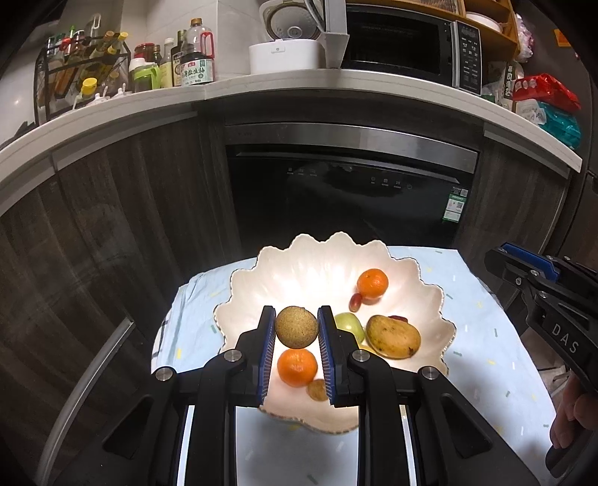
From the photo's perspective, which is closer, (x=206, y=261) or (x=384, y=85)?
(x=384, y=85)

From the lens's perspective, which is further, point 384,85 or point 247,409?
point 384,85

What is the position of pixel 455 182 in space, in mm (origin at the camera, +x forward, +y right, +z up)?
(388, 339, 154)

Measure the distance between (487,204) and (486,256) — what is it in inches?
15.93

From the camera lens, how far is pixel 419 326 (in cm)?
26.5

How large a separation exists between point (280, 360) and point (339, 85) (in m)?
0.45

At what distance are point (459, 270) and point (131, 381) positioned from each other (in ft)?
2.40

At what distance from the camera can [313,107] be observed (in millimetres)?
400

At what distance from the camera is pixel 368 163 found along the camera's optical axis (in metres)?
0.44

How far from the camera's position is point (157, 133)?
0.35 meters

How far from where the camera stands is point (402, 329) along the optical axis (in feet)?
0.81

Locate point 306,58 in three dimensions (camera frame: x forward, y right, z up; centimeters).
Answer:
(49.5, 3.0, 58.3)

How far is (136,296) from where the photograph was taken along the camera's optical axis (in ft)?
1.25

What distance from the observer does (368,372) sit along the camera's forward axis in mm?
66

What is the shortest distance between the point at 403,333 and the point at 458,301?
170 millimetres

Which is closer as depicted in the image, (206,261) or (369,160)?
(369,160)

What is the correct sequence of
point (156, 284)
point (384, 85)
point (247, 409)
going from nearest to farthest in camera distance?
point (247, 409) → point (384, 85) → point (156, 284)

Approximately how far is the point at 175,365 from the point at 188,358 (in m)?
0.02

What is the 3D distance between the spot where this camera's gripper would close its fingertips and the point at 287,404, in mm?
134

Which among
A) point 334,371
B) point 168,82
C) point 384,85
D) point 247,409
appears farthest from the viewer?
point 168,82

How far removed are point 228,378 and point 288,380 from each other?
182 millimetres

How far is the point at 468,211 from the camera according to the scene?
41.4 centimetres

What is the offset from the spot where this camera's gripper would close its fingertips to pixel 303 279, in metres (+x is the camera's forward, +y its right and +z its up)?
(0.213, 0.010, -0.003)

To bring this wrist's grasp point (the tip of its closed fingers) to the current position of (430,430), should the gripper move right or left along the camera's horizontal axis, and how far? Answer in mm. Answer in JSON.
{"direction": "right", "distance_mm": 37}

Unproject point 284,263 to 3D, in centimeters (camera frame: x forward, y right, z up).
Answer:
(33.6, -1.8, -1.3)

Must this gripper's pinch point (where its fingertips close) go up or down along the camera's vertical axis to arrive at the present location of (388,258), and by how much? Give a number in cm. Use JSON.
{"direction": "up", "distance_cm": 3.0}

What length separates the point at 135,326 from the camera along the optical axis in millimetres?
383
